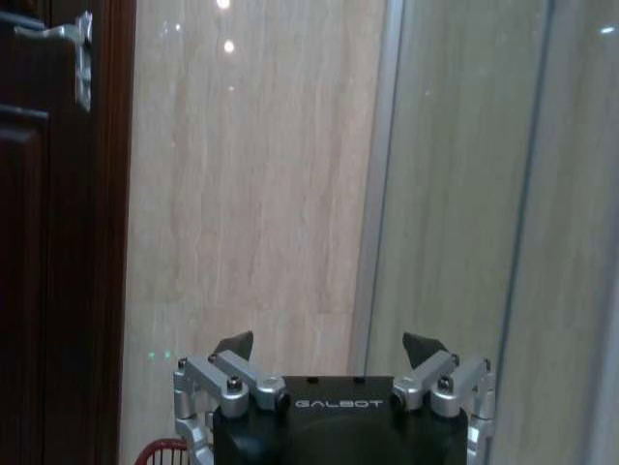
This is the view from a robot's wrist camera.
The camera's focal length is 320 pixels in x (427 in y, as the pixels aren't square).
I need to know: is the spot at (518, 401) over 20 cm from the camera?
Yes
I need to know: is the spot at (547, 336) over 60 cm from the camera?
No
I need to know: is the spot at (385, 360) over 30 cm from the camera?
Yes
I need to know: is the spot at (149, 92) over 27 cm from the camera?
Yes
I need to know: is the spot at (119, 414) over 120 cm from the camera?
No
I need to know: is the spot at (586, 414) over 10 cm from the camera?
Yes
